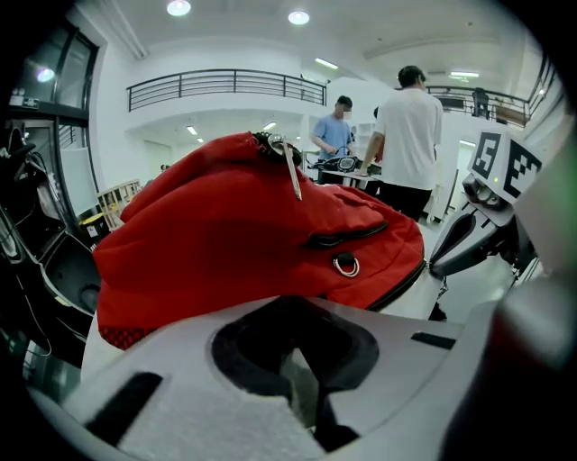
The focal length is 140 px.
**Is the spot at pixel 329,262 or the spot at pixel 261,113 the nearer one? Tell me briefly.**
The spot at pixel 329,262.

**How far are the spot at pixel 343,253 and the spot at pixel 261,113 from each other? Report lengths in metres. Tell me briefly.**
Around 5.04 meters, point to point.

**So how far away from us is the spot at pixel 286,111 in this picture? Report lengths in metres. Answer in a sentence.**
It's 3.39 meters away.

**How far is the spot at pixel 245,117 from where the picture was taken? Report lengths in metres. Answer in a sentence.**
I'd say 3.58 meters.

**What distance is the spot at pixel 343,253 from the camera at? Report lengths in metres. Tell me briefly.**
About 0.14 meters from the camera.

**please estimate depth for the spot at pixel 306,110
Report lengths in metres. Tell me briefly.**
Approximately 3.56 meters.

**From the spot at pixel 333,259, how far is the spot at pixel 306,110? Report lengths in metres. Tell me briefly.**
Roughly 5.23 meters in a straight line.

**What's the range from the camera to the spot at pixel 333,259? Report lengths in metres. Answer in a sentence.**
It's roughly 0.13 meters from the lens.

